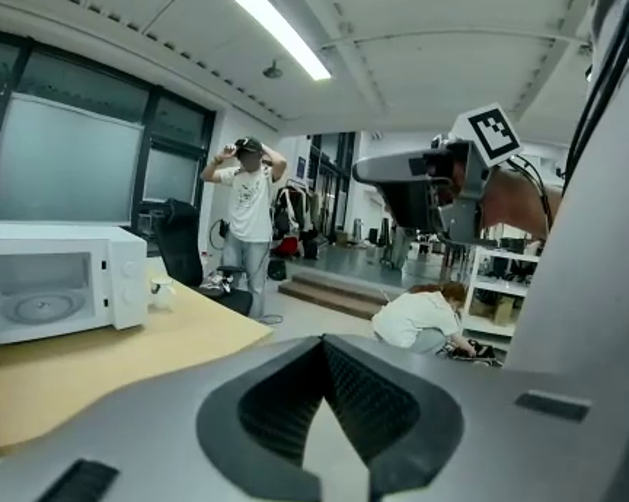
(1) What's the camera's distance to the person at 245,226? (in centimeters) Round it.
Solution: 180 cm
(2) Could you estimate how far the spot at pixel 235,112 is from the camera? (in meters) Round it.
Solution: 2.85 m
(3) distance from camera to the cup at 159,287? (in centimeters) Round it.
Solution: 69 cm
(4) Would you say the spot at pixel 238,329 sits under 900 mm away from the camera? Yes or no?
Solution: yes
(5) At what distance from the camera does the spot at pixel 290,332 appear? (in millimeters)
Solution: 2210 mm
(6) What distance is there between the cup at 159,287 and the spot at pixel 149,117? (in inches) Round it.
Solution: 108 in
